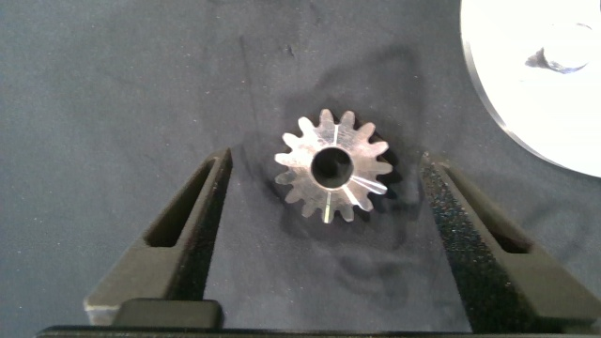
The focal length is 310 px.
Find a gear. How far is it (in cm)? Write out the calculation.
Position in the image: (334, 167)
Edge pixels: (320, 208), (348, 110)
Size in pixels = √((348 - 320)² + (208 - 110)²) = 102 px
True size ≈ 3.9 cm
Depth = focal length × true size / size in pixels = 310 × 3.9 / 102 = 11.9 cm
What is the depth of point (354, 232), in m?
0.14
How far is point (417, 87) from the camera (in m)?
0.13
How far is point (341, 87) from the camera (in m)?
0.13
